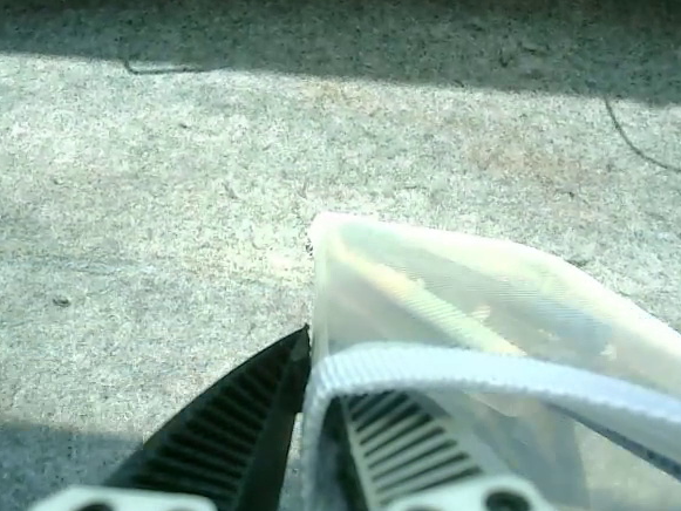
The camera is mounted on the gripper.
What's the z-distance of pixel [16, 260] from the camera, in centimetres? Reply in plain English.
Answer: Pixel [16, 260] appears at a camera distance of 28.4cm.
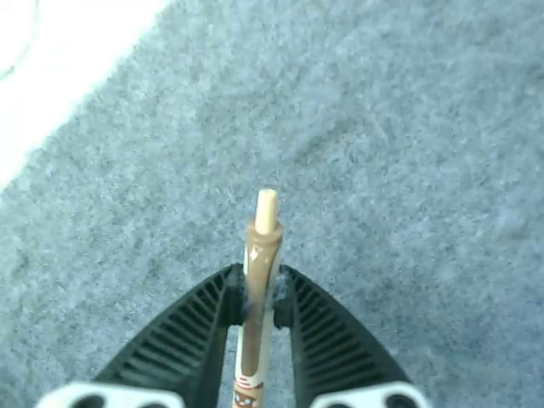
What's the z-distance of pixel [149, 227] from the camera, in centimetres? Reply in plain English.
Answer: Pixel [149, 227] appears at a camera distance of 17.9cm.
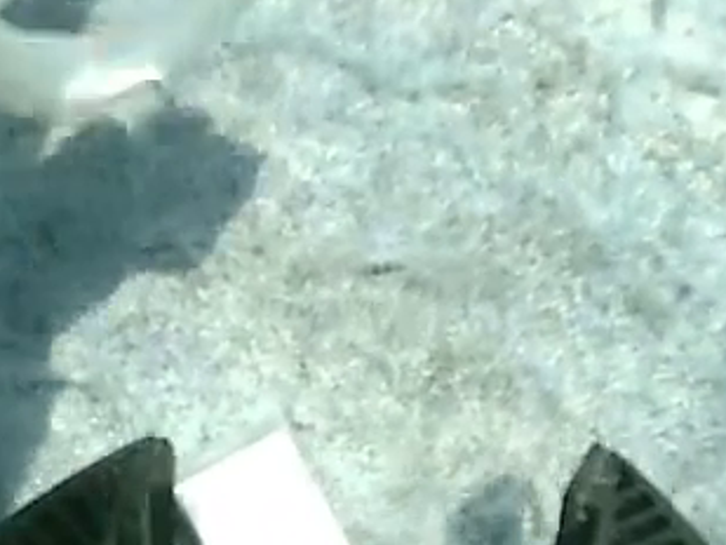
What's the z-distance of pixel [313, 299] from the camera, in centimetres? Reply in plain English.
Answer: Pixel [313, 299] appears at a camera distance of 14.0cm.
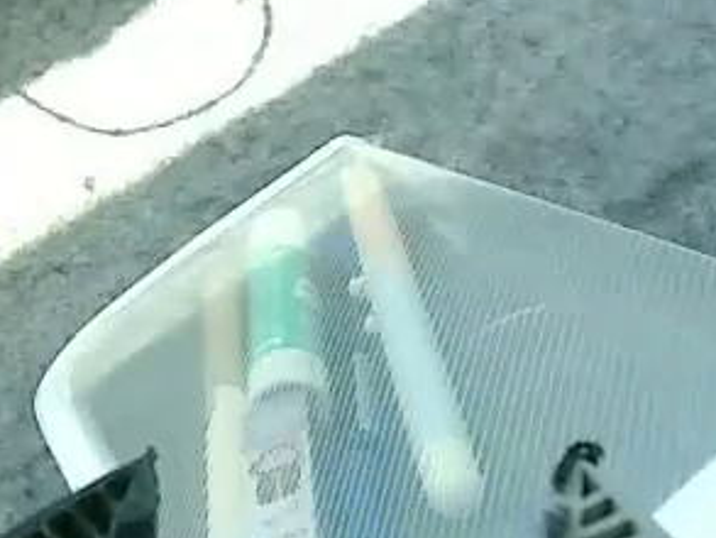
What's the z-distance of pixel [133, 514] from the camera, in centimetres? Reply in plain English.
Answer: Pixel [133, 514] appears at a camera distance of 11.8cm.
